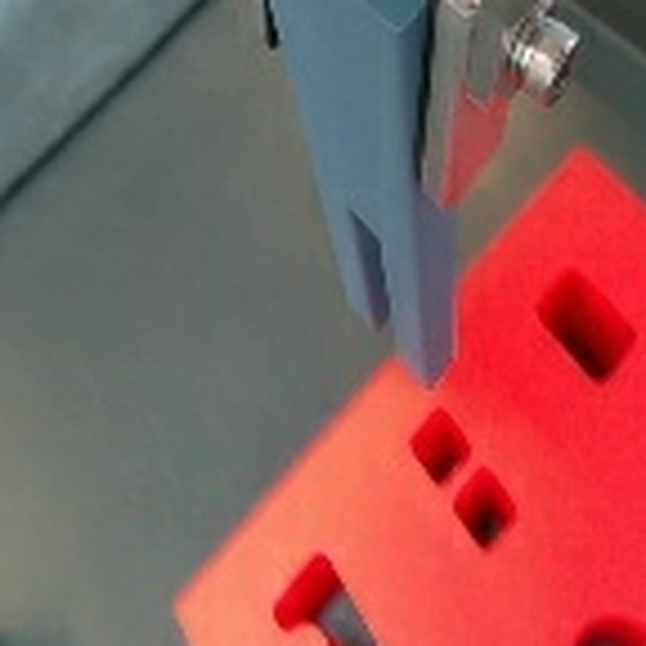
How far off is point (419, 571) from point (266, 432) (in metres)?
0.11

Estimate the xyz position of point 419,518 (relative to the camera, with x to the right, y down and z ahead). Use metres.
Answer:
(0.037, 0.055, 0.273)

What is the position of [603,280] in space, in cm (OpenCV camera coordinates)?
(11.6, -1.3, 28.6)

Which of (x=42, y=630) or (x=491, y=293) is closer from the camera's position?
(x=491, y=293)

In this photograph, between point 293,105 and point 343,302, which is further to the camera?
point 293,105

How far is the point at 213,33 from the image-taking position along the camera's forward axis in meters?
0.45

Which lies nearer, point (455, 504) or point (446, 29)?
point (446, 29)

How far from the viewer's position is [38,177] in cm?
44.6

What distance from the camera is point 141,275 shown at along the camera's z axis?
0.40m

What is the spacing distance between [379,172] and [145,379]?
0.851 ft

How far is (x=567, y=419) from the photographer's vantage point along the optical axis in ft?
0.89

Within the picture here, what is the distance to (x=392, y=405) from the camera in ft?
0.95

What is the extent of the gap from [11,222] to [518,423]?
32.6 cm

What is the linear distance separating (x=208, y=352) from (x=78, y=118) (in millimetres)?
169

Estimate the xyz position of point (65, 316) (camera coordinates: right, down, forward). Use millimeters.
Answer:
(-148, -3, 405)

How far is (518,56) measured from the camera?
3.91 inches

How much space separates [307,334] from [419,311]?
0.18 meters

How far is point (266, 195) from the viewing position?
0.40 meters

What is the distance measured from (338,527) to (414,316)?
107 mm

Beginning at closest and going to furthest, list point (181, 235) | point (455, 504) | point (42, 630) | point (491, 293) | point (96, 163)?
point (455, 504)
point (491, 293)
point (42, 630)
point (181, 235)
point (96, 163)

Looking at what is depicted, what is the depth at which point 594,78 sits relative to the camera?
376mm

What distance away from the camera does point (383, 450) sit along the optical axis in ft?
0.93

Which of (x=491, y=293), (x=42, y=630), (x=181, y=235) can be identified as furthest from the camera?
(x=181, y=235)
